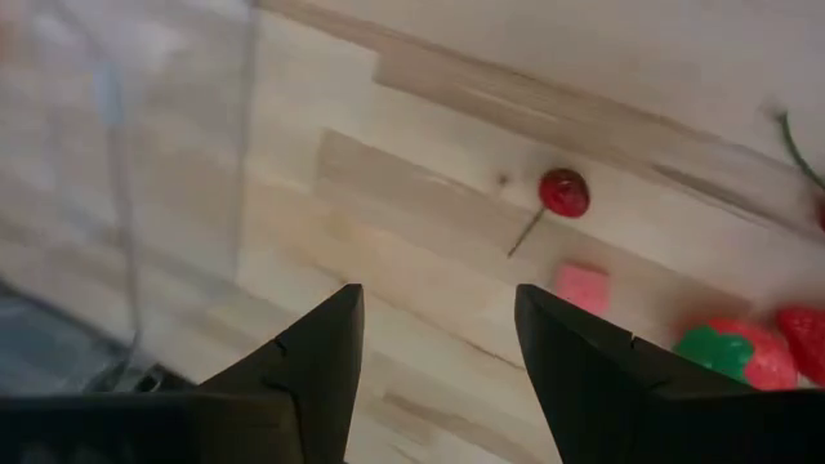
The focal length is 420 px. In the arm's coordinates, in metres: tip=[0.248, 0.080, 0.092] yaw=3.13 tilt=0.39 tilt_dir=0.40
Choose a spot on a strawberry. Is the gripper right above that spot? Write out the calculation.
Strawberry: at (740, 355)
Going straight down, the gripper lands at: (509, 169)
Offset right in the picture: about 0.105 m
Offset up in the picture: about -0.057 m
Picture right, in the arm's axes = (cos(yaw), sin(yaw)) = (cos(3.13), sin(3.13)) = (-1.000, 0.012)
Picture up, in the arm's axes = (-sin(yaw), cos(yaw)) = (-0.012, -1.000)
Move = offset right * picture right + offset up * picture up = 0.105 * (-1.000, 0.012) + (-0.057) * (-0.012, -1.000) = (-0.104, 0.058) m
Target = tip + move = (0.248, 0.080) + (-0.104, 0.058) = (0.144, 0.138) m
Distance to move = sqrt((-0.104)^2 + 0.058^2) = 0.119 m
Lined up (within 0.02 m)? 0.119 >= 0.02, so no
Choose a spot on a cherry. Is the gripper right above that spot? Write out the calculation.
Cherry: at (565, 193)
Going straight down, the gripper lands at: (509, 169)
Offset right in the picture: about 0.026 m
Offset up in the picture: about -0.002 m
Picture right, in the arm's axes = (cos(yaw), sin(yaw)) = (cos(3.13), sin(3.13)) = (-1.000, 0.012)
Picture up, in the arm's axes = (-sin(yaw), cos(yaw)) = (-0.012, -1.000)
Move = offset right * picture right + offset up * picture up = 0.026 * (-1.000, 0.012) + (-0.002) * (-0.012, -1.000) = (-0.026, 0.002) m
Target = tip + move = (0.248, 0.080) + (-0.026, 0.002) = (0.222, 0.082) m
Distance to move = sqrt((-0.026)^2 + 0.002^2) = 0.026 m
Lined up (within 0.02 m)? 0.026 >= 0.02, so no
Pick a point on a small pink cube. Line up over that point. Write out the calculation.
Small pink cube: at (583, 284)
Going straight down, the gripper lands at: (509, 169)
Offset right in the picture: about 0.043 m
Offset up in the picture: about -0.055 m
Picture right, in the arm's axes = (cos(yaw), sin(yaw)) = (cos(3.13), sin(3.13)) = (-1.000, 0.012)
Picture up, in the arm's axes = (-sin(yaw), cos(yaw)) = (-0.012, -1.000)
Move = offset right * picture right + offset up * picture up = 0.043 * (-1.000, 0.012) + (-0.055) * (-0.012, -1.000) = (-0.042, 0.056) m
Target = tip + move = (0.248, 0.080) + (-0.042, 0.056) = (0.206, 0.136) m
Distance to move = sqrt((-0.042)^2 + 0.056^2) = 0.070 m
Lined up to begin with (within 0.02 m)? 0.070 >= 0.02, so no
